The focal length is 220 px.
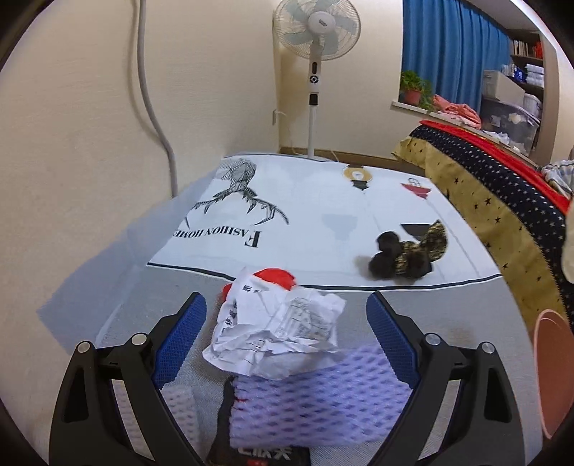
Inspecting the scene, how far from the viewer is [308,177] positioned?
407mm

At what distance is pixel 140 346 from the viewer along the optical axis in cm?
6.0

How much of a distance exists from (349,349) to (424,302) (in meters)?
0.108

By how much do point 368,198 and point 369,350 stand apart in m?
0.273

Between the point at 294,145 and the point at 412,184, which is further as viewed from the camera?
the point at 294,145

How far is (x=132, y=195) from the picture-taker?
0.631ft

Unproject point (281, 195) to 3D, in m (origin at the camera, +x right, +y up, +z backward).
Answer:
(-0.010, 0.063, -0.359)

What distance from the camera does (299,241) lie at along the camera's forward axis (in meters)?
0.271

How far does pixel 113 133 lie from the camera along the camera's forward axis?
143mm

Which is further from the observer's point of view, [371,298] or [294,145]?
[294,145]

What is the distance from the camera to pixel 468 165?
0.511 meters

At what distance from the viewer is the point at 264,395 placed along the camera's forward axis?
116mm

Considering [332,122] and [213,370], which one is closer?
[213,370]

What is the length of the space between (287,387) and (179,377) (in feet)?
0.282

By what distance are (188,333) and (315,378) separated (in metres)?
0.095

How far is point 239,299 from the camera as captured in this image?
0.155m

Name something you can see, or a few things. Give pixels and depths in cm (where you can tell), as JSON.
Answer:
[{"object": "dark leopard-print cloth", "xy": [405, 258], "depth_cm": 21.3}, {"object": "red scrap", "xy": [274, 277]}, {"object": "standing fan", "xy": [315, 72], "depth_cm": 94.4}, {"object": "purple foam net", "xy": [315, 405]}, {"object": "black wrapper", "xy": [258, 455]}, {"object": "crumpled white paper", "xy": [276, 332], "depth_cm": 13.0}]

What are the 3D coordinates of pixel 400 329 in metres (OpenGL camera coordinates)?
(0.046, -0.039, -0.076)
